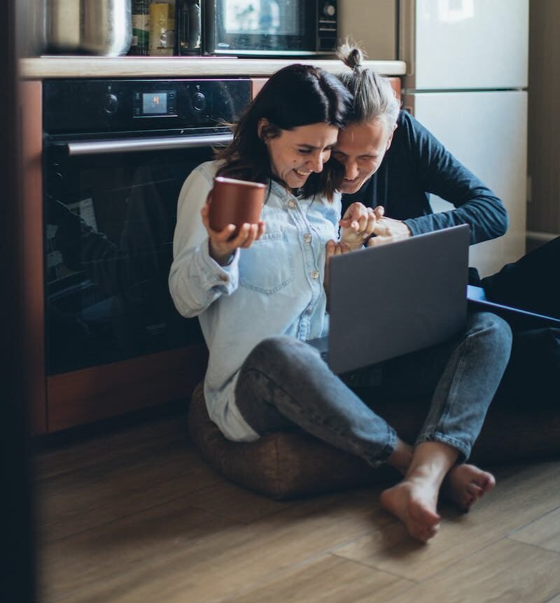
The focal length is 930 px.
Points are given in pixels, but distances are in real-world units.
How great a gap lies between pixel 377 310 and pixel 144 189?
23.7 inches

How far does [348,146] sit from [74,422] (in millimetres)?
789

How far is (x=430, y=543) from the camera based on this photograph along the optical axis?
1473 millimetres

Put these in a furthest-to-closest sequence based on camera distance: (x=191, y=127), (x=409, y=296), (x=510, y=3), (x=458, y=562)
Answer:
(x=510, y=3), (x=191, y=127), (x=409, y=296), (x=458, y=562)

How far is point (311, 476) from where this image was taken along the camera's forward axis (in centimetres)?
166

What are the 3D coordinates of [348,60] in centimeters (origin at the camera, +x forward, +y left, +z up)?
(198, -15, 51)

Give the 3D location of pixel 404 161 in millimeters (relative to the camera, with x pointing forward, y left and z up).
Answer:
(2104, -281, 314)

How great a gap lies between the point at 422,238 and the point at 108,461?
76 centimetres

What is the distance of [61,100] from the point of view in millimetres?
1742

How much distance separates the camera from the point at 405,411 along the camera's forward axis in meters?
1.81

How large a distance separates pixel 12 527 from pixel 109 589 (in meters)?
0.96

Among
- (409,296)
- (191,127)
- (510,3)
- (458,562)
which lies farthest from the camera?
(510,3)

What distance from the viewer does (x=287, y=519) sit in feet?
5.19

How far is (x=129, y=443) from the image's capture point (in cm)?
196

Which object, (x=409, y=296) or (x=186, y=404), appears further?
(x=186, y=404)

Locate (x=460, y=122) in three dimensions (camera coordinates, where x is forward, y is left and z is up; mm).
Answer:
(2576, -497, 493)

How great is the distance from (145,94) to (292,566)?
98 cm

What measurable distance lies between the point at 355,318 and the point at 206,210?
317 mm

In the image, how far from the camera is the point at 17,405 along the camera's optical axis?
417 millimetres

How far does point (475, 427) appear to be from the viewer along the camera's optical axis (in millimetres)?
1653

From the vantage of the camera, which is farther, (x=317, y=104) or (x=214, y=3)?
(x=214, y=3)

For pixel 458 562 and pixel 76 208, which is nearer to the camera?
pixel 458 562

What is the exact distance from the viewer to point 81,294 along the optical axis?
187 cm
